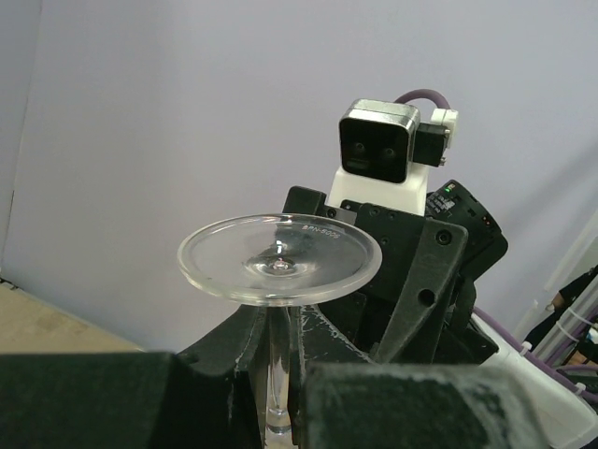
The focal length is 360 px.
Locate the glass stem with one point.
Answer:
(277,360)

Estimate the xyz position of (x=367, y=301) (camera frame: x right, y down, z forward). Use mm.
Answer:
(37, 42, 208)

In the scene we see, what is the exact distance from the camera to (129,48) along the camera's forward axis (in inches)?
23.65

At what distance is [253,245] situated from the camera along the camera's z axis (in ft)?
0.439

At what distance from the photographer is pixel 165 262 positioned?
2.380 ft

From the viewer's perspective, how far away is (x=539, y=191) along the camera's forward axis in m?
0.638

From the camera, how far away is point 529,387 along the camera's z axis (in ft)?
1.102

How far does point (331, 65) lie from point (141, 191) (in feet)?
1.350

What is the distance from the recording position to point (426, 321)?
0.180 metres

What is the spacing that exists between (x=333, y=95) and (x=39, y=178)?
22.87 inches

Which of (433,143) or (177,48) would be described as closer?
(433,143)

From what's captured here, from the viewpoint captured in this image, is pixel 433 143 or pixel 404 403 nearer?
pixel 404 403

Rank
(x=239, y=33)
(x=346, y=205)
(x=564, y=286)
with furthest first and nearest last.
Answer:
1. (x=564, y=286)
2. (x=239, y=33)
3. (x=346, y=205)

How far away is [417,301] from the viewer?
0.170m

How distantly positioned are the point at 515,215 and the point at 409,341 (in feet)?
1.916

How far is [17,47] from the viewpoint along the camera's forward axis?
587mm

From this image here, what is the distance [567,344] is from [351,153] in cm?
61.8

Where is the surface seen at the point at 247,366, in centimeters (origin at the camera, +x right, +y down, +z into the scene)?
(-1.0, 2.5, 6.6)
